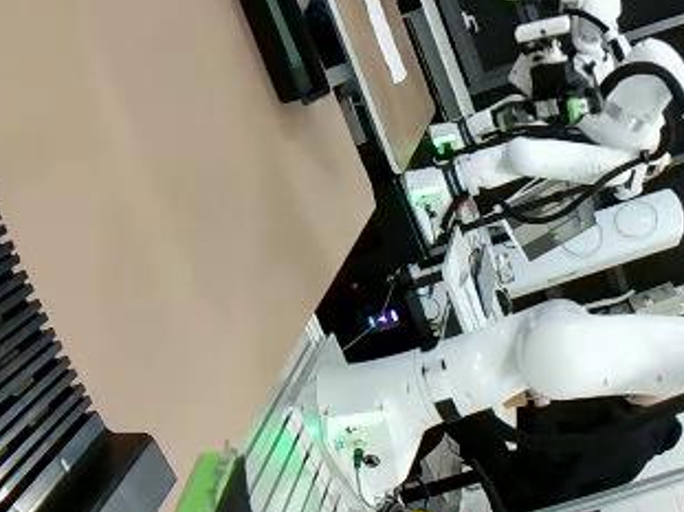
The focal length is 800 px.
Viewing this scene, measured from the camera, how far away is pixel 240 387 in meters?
0.60

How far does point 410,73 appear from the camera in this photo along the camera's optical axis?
105.52 inches

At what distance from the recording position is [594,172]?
87.70 inches

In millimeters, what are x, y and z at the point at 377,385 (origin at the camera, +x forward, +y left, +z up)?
(1076, -45, -176)

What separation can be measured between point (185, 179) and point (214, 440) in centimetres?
21.0

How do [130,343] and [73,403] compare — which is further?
[130,343]

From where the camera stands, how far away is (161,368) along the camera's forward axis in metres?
0.50

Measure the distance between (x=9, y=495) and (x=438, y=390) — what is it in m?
0.80

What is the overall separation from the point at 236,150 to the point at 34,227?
336 mm

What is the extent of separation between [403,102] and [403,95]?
3.9cm

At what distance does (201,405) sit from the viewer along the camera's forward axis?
1.753 ft

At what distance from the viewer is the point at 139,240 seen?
1.738ft

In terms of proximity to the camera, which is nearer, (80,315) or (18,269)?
(18,269)

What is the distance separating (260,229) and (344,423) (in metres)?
0.42

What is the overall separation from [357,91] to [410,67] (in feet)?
2.24

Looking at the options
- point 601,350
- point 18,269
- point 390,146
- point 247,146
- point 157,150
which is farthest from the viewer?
point 390,146

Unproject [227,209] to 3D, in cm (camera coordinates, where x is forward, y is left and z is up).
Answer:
(68.6, 10.0, 3.9)

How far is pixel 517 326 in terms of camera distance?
1.04 meters

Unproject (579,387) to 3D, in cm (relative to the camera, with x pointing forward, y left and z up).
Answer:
(99.0, -30.4, -17.3)

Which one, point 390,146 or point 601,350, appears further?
point 390,146

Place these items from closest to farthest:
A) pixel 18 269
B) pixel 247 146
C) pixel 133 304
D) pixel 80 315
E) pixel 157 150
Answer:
pixel 18 269
pixel 80 315
pixel 133 304
pixel 157 150
pixel 247 146

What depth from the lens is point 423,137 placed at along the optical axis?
9.009 feet

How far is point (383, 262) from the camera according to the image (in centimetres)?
214.9
